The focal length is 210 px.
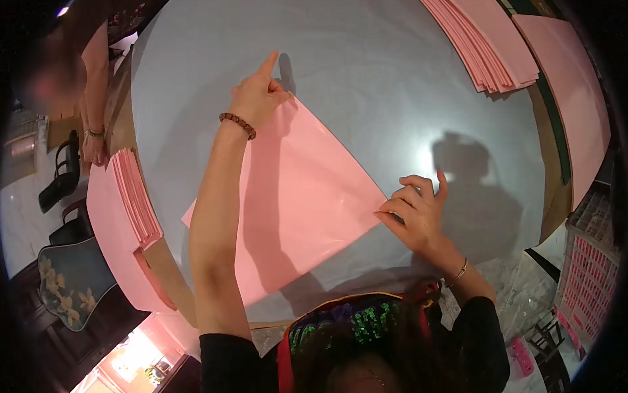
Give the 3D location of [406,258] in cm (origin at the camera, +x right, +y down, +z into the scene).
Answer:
(16.0, 10.7, 31.6)

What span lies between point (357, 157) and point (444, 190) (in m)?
0.14

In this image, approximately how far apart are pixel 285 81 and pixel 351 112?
0.385 ft

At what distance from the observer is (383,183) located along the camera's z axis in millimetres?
295

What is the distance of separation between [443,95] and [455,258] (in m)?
0.25

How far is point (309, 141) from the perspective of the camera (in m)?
0.30

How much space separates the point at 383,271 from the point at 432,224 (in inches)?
5.10

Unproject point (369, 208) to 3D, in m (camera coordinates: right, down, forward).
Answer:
(0.086, 0.019, 0.308)

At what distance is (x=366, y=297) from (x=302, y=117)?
0.914 ft

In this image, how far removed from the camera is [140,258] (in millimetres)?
505

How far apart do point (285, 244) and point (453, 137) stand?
1.077ft

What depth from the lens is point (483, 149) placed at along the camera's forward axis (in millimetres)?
243

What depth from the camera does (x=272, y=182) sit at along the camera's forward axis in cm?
32.9

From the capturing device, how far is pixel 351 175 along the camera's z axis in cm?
30.3

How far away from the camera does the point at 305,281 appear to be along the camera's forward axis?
0.37 meters

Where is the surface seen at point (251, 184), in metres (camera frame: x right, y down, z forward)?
(-0.106, -0.021, 0.339)

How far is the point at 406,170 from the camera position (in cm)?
28.1

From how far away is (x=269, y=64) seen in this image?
0.797 ft
